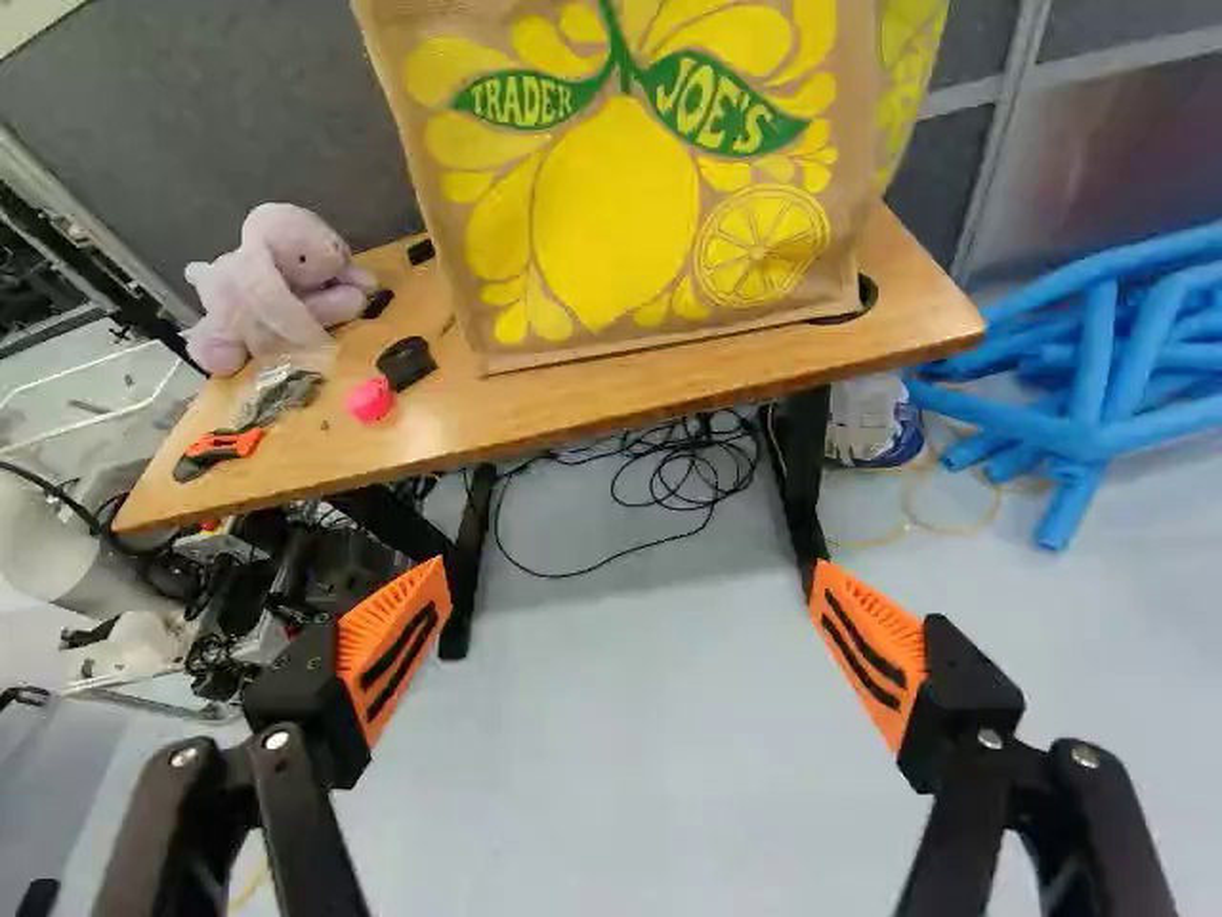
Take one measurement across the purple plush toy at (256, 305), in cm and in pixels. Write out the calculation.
True size: about 29.4 cm
Endpoints: (195, 360), (337, 235)
Size in the image = sqrt((337 - 195)^2 + (360 - 235)^2) = 189 px
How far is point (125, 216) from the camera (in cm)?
89.7
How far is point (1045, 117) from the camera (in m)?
0.828
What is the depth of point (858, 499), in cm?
106.8
